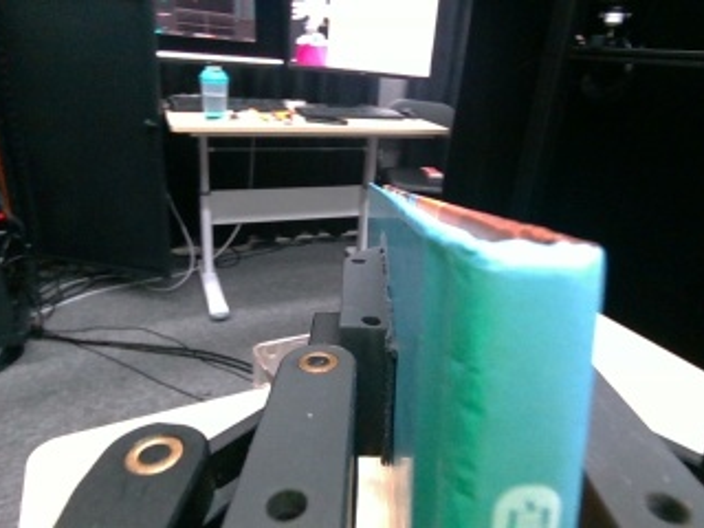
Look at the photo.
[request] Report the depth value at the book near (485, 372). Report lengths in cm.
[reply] 5
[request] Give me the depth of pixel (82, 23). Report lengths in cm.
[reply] 155
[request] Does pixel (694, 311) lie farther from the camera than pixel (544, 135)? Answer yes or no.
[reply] no
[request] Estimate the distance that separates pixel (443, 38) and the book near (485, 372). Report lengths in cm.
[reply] 265
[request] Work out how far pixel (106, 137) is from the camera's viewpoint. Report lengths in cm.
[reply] 170
